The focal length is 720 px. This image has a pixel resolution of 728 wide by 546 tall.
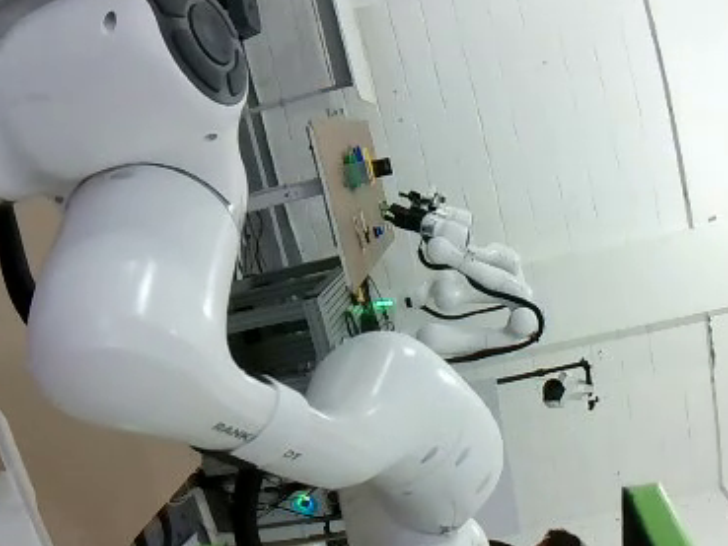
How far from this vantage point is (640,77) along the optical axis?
12.859 feet

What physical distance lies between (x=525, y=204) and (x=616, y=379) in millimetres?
1250

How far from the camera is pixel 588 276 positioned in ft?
13.769

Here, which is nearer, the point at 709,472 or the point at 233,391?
the point at 233,391

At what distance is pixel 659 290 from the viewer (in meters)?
4.135

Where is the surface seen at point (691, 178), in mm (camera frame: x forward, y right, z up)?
(3971, 1949, 594)

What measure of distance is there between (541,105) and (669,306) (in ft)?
4.791

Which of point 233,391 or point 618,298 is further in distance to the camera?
point 618,298

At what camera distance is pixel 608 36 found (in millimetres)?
3909

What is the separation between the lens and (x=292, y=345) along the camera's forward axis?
2.696 metres

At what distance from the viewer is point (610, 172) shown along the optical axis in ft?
13.318

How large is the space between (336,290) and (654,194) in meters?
2.366

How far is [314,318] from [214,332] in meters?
2.088

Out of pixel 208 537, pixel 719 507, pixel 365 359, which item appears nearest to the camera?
pixel 365 359

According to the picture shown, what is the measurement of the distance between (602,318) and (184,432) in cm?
418.9

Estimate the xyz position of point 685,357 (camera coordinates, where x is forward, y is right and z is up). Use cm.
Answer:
(417.3, 201.7, -51.5)

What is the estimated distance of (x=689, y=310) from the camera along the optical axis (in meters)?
4.119

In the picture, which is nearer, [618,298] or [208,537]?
[208,537]

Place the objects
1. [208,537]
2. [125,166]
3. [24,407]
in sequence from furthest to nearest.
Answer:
[208,537] → [24,407] → [125,166]

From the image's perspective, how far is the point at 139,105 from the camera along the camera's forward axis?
0.300 metres

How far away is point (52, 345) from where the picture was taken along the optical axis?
1.003ft

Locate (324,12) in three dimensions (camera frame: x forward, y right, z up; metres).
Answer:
(3.202, -0.194, 1.216)

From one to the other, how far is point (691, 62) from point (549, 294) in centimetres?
167.5
